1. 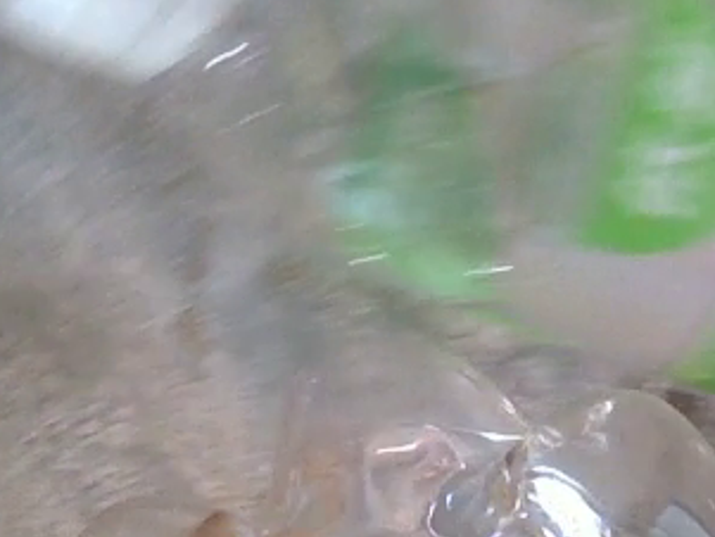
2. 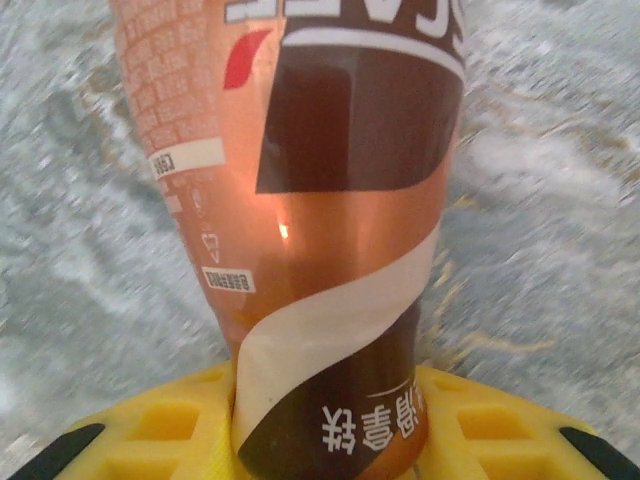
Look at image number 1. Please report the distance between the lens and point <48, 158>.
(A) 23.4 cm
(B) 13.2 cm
(B) 13.2 cm
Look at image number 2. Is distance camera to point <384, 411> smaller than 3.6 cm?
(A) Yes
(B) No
(B) No
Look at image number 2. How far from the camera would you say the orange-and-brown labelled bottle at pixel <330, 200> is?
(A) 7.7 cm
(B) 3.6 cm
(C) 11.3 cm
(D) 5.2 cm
(D) 5.2 cm
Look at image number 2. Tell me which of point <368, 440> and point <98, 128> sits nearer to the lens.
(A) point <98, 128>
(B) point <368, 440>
(B) point <368, 440>
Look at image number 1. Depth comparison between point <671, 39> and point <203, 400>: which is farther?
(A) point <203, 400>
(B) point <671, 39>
(A) point <203, 400>
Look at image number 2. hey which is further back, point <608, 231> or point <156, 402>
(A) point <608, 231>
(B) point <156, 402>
(A) point <608, 231>
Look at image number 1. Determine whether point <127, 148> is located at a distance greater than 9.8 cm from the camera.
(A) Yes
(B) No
(A) Yes
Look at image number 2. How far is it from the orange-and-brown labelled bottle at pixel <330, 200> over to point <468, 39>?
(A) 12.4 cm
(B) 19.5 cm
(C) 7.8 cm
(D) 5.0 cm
(C) 7.8 cm
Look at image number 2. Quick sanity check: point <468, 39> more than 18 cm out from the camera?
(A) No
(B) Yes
(A) No
